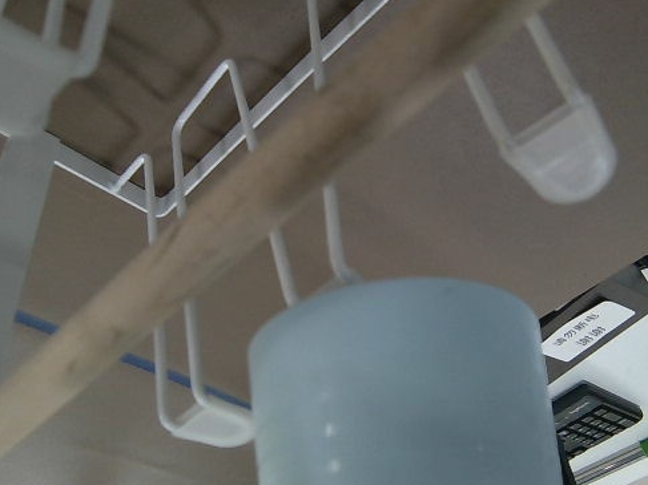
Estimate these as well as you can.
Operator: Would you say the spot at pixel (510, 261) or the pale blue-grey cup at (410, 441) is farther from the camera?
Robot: The more distant is the spot at pixel (510, 261).
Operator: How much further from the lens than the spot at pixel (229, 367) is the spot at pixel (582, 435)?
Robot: Close to 34.2 cm.
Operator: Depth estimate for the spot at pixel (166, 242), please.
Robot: Roughly 11.7 cm from the viewpoint.
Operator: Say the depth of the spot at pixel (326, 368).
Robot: That's 10.2 cm.
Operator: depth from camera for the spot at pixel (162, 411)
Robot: Maybe 19.5 cm.
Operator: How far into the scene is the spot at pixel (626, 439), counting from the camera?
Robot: Roughly 84.6 cm.
